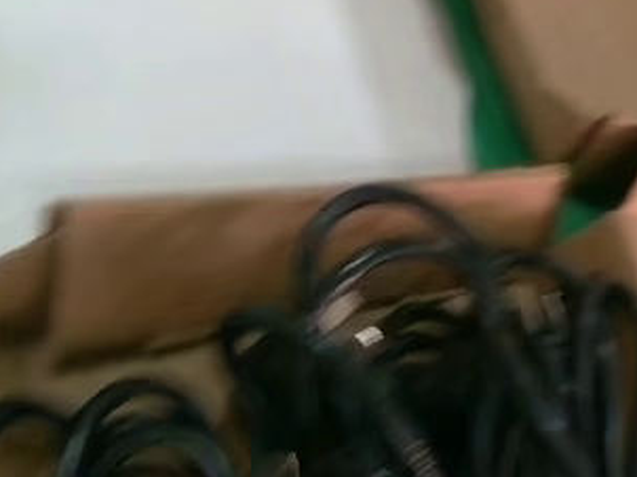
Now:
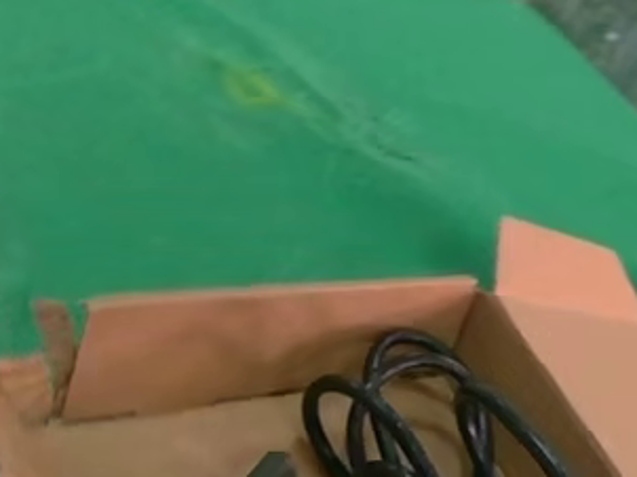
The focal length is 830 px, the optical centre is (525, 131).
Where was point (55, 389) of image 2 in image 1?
out of view
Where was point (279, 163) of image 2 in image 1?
out of view
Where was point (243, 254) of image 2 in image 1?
out of view
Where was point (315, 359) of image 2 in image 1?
out of view
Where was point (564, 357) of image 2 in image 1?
out of view
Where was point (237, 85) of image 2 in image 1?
out of view
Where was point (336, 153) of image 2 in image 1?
out of view
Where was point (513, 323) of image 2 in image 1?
out of view
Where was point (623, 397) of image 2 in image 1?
out of view
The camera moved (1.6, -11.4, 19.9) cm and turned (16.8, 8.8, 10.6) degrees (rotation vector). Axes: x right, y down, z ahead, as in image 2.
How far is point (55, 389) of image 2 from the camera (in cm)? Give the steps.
Same point in image 1: out of view, so can't triangulate
Depth by eye ≈ 28.5 cm
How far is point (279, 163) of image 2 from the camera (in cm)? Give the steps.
Same point in image 1: out of view, so can't triangulate
Depth by eye ≈ 48.3 cm
